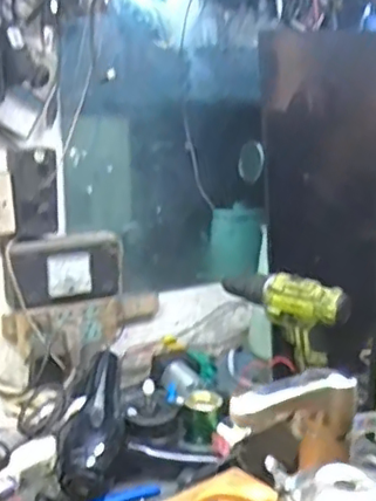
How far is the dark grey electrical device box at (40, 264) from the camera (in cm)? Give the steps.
Edge pixels: (4, 276), (122, 260)
Actual size ≈ 18.4 cm
Apparent size = √((122 − 4)² + (276 − 260)²) = 119 px
Focal length ≈ 680 px
Distance from the camera = focal length × actual size / apparent size = 680 × 18.4 / 119 = 105.1 cm
